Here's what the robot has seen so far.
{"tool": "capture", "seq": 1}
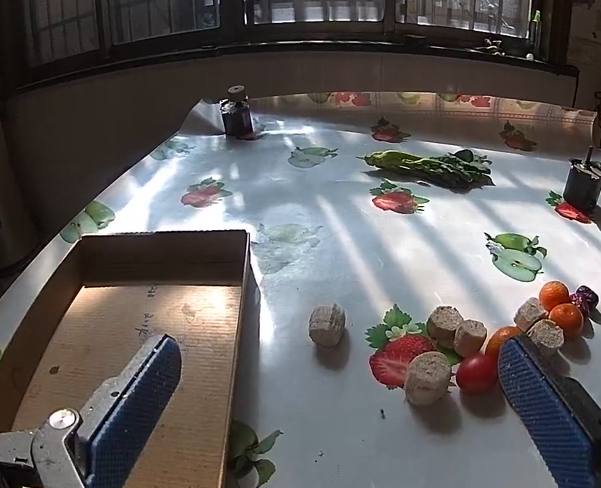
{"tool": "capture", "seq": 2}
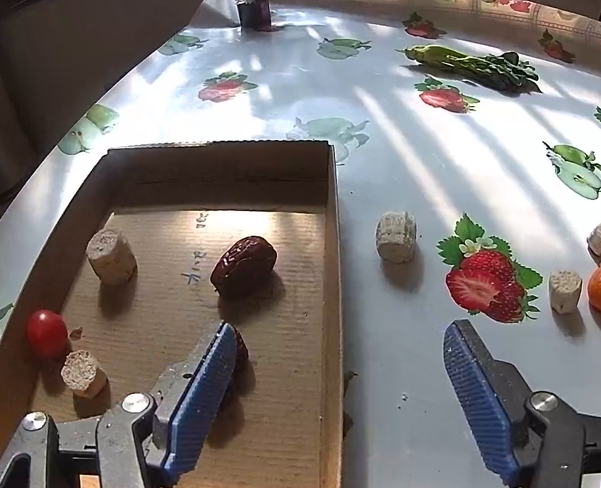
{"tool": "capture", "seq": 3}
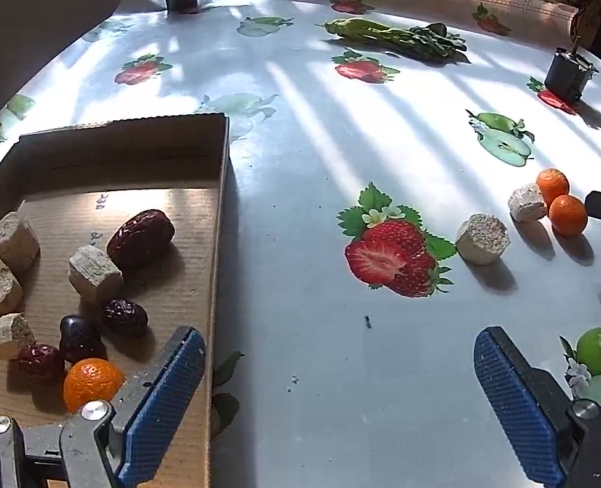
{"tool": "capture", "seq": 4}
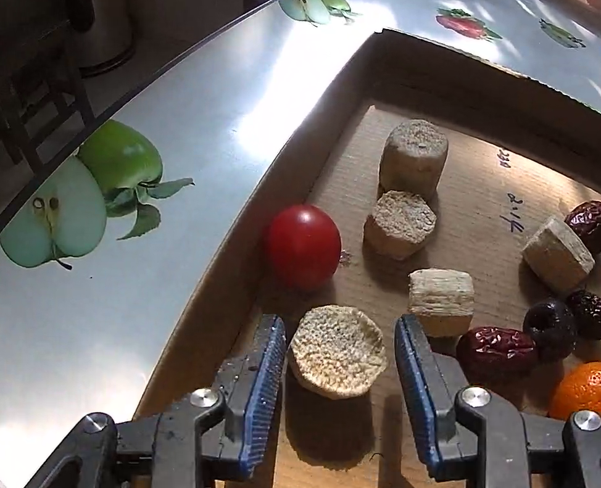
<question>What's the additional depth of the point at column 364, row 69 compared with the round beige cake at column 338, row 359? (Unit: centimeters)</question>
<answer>From the viewpoint, the point at column 364, row 69 is farther than the round beige cake at column 338, row 359 by approximately 10.1 cm.</answer>
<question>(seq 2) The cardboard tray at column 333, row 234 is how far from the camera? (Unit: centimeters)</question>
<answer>The cardboard tray at column 333, row 234 has a depth from the camera of 23.5 cm.</answer>
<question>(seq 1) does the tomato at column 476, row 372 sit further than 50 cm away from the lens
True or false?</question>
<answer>false</answer>
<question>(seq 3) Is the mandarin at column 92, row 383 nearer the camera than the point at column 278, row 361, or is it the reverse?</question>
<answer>The nearer to the camera, of the mandarin at column 92, row 383 and the point at column 278, row 361, is the mandarin at column 92, row 383.</answer>
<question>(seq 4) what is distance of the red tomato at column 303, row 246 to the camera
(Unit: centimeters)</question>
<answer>The range from the camera to the red tomato at column 303, row 246 is 13.4 cm.</answer>
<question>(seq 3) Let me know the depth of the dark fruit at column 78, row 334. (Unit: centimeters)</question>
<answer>From where the picture was taken, the dark fruit at column 78, row 334 is about 17.2 cm away.</answer>
